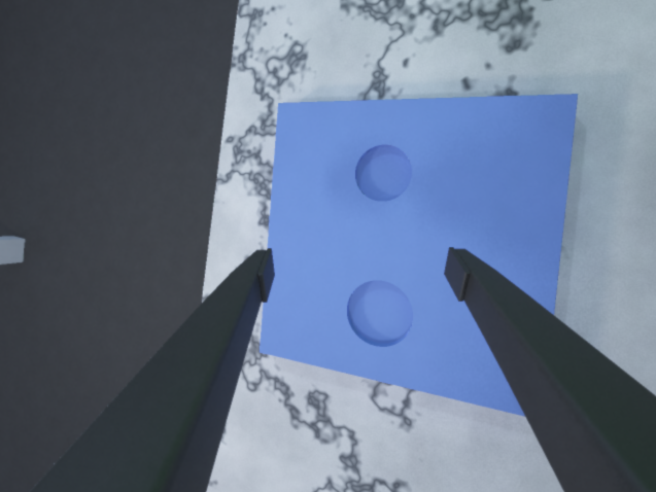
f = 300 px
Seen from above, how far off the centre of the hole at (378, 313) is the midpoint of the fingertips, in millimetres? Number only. 43
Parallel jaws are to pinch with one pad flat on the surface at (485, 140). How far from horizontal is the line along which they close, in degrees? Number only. 90
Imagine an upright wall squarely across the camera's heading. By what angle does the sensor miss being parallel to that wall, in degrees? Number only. 71
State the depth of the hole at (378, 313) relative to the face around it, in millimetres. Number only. 6
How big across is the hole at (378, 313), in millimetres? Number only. 43
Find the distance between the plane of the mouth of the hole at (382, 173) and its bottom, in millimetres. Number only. 5
